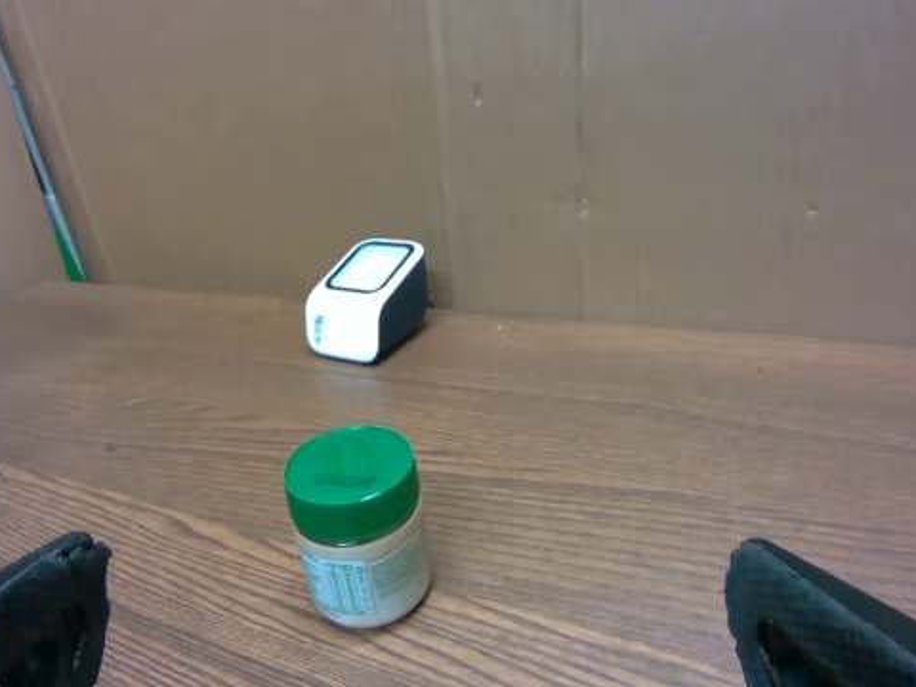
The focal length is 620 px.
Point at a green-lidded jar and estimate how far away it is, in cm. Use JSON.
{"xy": [350, 474], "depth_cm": 30.1}
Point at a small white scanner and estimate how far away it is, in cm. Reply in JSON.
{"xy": [367, 304], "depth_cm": 58.3}
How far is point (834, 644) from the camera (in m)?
0.074
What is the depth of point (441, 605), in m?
0.328
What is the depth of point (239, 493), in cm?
43.6
